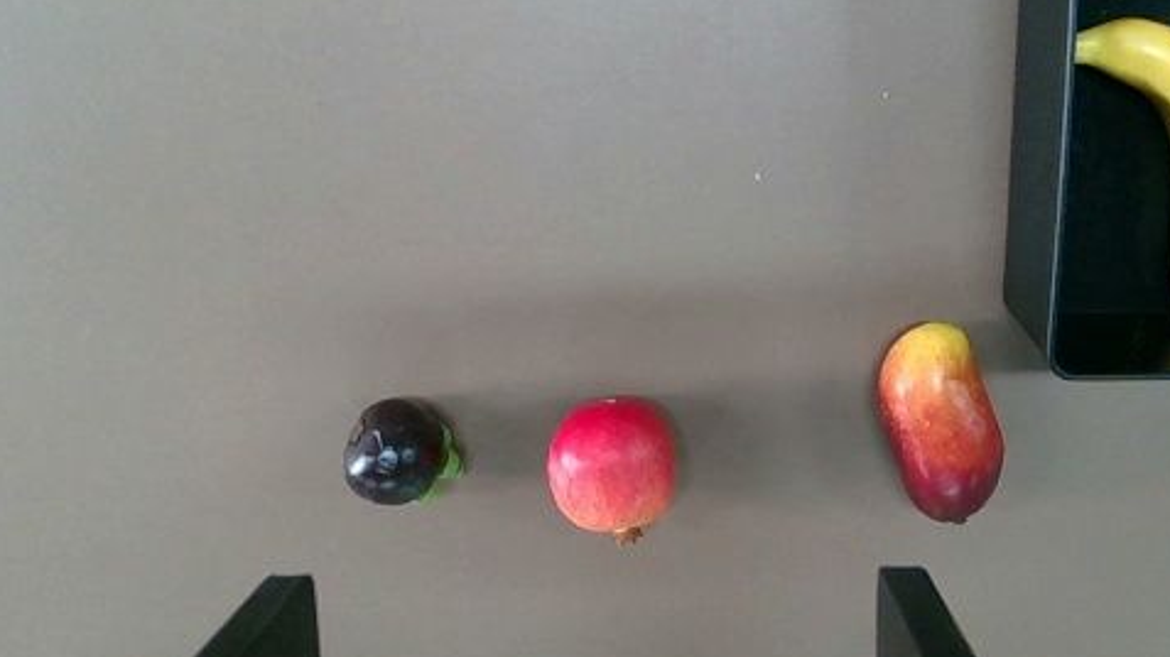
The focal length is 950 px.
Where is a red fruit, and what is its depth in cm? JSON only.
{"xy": [614, 457], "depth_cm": 53.8}
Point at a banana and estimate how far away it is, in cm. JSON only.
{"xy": [1141, 52], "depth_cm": 52.7}
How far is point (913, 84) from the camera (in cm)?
56.4
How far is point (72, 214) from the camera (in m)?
0.586
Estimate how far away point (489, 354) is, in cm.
59.6
